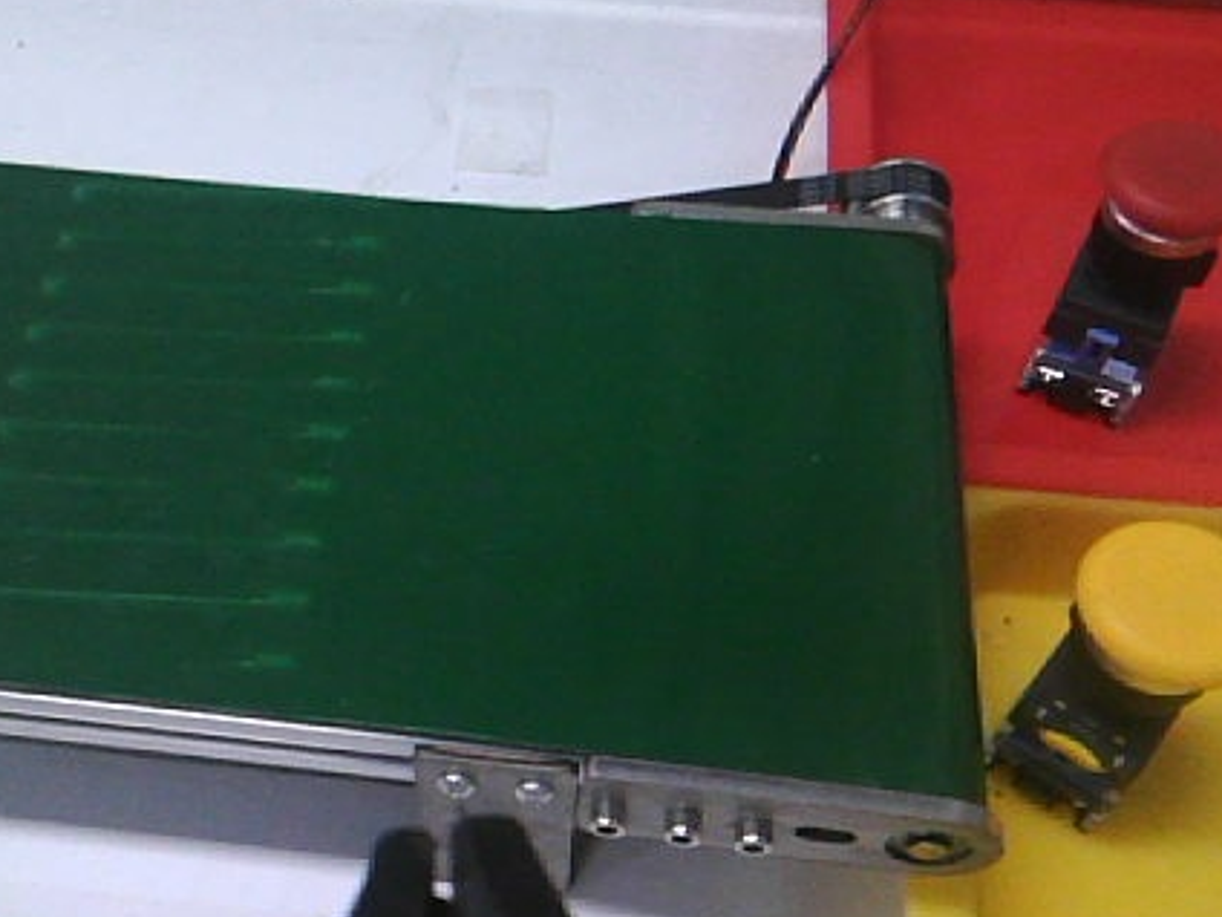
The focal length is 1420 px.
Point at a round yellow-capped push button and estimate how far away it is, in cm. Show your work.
Pixel: (1180, 612)
Edge pixels: (1175, 523), (1175, 693)
Size in pixels = 693 − 523 = 170 px
Actual size ≈ 3.6 cm
Depth = focal length × actual size ÷ size in pixels = 1420 × 3.6 ÷ 170 = 30.1 cm
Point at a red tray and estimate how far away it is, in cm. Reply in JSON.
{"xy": [1044, 21], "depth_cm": 49.7}
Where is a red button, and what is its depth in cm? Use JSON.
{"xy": [1185, 180], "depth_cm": 34.7}
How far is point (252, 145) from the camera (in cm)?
47.9
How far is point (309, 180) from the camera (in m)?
0.47
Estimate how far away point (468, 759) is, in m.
0.28
